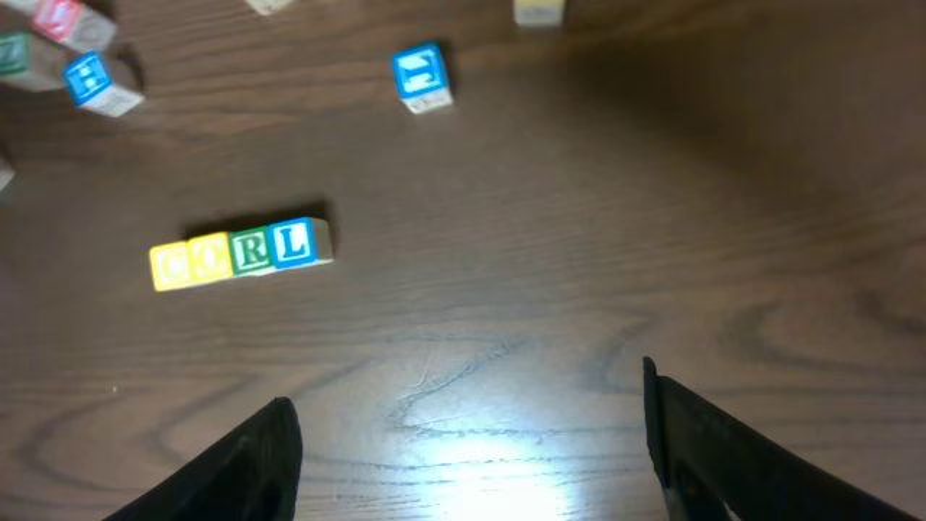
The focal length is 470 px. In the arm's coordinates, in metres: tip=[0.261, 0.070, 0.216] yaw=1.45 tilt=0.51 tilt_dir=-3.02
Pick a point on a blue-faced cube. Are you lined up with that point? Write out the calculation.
Blue-faced cube: pixel (423, 86)
Going straight down, the gripper lands at: (503, 330)
Offset right in the image ≈ -0.048 m
Offset up in the image ≈ 0.155 m
Image right, in the arm's axes = (cos(yaw), sin(yaw)) = (cos(1.45), sin(1.45)) = (0.121, 0.993)
Image up, in the arm's axes = (-sin(yaw), cos(yaw)) = (-0.993, 0.121)
Move = offset right × image right + offset up × image up = -0.048 × (0.121, 0.993) + 0.155 × (-0.993, 0.121) = (-0.160, -0.029) m
Goal = tip + move = (0.261, 0.070) + (-0.160, -0.029) = (0.101, 0.041) m
Length of the move = √((-0.160)² + (-0.029)²) = 0.163 m
Lined up (within 0.02 m)? 0.163 ≥ 0.02, so no
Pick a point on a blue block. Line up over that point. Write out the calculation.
Blue block: pixel (294, 253)
Going straight down, the gripper lands at: (503, 330)
Offset right in the image ≈ -0.134 m
Offset up in the image ≈ 0.050 m
Image right, in the arm's axes = (cos(yaw), sin(yaw)) = (cos(1.45), sin(1.45)) = (0.121, 0.993)
Image up, in the arm's axes = (-sin(yaw), cos(yaw)) = (-0.993, 0.121)
Move = offset right × image right + offset up × image up = -0.134 × (0.121, 0.993) + 0.050 × (-0.993, 0.121) = (-0.066, -0.127) m
Goal = tip + move = (0.261, 0.070) + (-0.066, -0.127) = (0.195, -0.057) m
Length of the move = √((-0.066)² + (-0.127)²) = 0.143 m
Lined up before the move (within 0.02 m)? 0.143 ≥ 0.02, so no
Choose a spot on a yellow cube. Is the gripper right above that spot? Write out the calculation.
Yellow cube: pixel (207, 248)
Going straight down, the gripper lands at: (503, 330)
Offset right in the image ≈ -0.196 m
Offset up in the image ≈ 0.054 m
Image right, in the arm's axes = (cos(yaw), sin(yaw)) = (cos(1.45), sin(1.45)) = (0.121, 0.993)
Image up, in the arm's axes = (-sin(yaw), cos(yaw)) = (-0.993, 0.121)
Move = offset right × image right + offset up × image up = -0.196 × (0.121, 0.993) + 0.054 × (-0.993, 0.121) = (-0.077, -0.188) m
Goal = tip + move = (0.261, 0.070) + (-0.077, -0.188) = (0.184, -0.118) m
Length of the move = √((-0.077)² + (-0.188)²) = 0.203 m
Lined up (within 0.02 m)? 0.203 ≥ 0.02, so no
